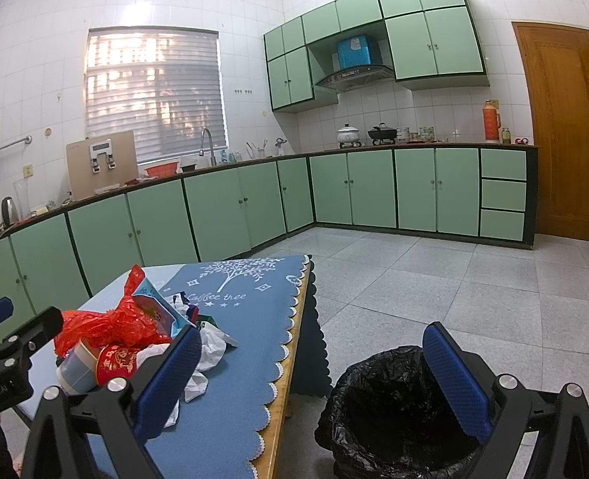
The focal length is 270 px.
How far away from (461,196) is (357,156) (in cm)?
98.1

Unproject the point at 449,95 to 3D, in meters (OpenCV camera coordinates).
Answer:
(1.432, -1.376, 2.025)

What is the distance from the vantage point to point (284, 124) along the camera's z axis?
3.18 meters

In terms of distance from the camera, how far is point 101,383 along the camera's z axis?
0.821ft

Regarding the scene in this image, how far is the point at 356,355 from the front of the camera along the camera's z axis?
992 mm

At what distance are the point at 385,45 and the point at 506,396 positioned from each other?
3.15 meters

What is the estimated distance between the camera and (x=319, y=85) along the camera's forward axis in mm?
2578

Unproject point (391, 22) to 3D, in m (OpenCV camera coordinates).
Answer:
(0.810, -1.928, 1.752)

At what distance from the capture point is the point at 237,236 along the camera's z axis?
87.11 inches

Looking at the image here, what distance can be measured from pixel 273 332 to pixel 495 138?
2.19 m

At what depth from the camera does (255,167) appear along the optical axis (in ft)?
7.46

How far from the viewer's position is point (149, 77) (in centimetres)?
194.2

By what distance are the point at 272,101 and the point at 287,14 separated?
59.22 inches

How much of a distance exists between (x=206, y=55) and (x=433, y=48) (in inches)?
86.13

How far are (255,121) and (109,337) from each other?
9.758 feet

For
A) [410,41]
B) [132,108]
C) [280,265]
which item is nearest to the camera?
[280,265]

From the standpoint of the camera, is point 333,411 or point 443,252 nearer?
point 333,411

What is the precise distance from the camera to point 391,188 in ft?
7.28

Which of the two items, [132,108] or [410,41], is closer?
[410,41]

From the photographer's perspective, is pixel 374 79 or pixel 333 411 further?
pixel 374 79

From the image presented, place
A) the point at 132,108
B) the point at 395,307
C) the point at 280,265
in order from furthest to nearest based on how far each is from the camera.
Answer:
the point at 132,108 > the point at 395,307 > the point at 280,265

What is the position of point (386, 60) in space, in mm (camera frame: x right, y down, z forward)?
(927, -1882, 2306)

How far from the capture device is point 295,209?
2700 millimetres
